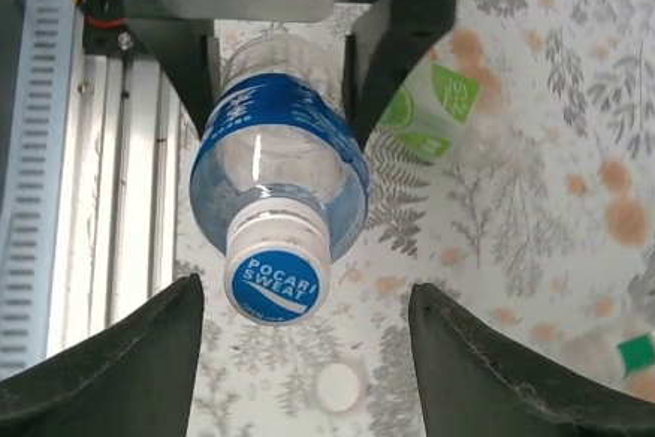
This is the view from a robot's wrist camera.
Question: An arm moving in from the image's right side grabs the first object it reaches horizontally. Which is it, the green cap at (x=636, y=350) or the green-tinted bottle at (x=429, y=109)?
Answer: the green cap

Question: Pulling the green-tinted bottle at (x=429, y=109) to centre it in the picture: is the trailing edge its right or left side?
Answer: right

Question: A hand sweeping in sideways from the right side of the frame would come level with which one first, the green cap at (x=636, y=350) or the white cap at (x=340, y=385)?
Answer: the green cap

